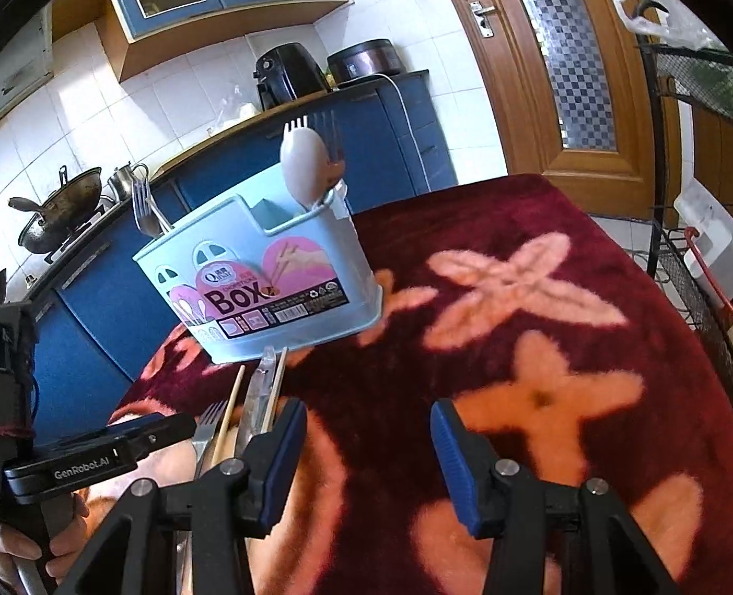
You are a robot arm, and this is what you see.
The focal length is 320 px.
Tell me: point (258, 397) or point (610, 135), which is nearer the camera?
point (258, 397)
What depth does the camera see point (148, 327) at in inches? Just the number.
25.3
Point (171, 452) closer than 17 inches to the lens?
Yes
